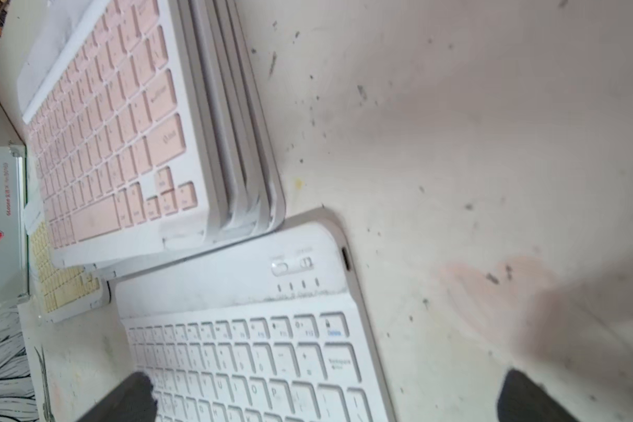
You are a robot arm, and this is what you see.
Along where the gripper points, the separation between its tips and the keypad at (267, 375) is 0.06 m.
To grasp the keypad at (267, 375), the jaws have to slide left.
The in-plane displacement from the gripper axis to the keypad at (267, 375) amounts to 0.03 m left and 0.08 m down.
